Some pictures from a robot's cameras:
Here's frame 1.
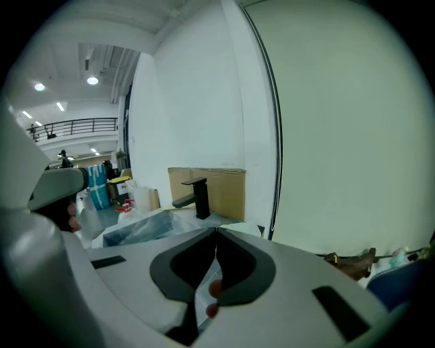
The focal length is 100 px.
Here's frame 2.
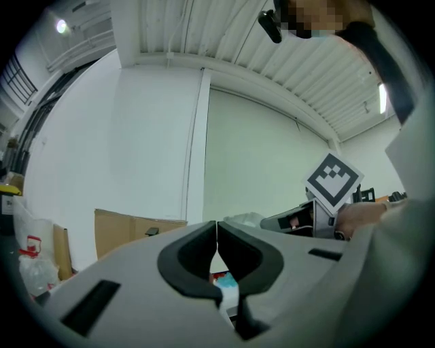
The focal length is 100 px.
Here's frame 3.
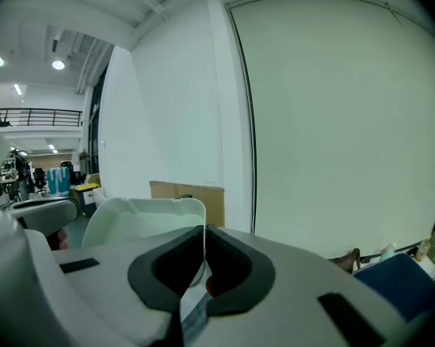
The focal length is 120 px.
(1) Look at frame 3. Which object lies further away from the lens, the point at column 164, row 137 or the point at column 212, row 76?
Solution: point at column 164, row 137
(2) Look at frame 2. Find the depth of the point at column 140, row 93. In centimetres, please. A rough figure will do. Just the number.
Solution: 73
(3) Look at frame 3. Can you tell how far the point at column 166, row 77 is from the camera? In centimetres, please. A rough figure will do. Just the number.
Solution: 68
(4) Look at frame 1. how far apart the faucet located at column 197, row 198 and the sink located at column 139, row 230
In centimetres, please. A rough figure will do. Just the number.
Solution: 34
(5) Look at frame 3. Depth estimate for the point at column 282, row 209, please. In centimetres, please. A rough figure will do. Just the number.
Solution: 64
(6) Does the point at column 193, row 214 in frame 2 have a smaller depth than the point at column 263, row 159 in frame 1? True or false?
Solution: False.
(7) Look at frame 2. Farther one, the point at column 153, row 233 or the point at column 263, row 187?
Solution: point at column 263, row 187
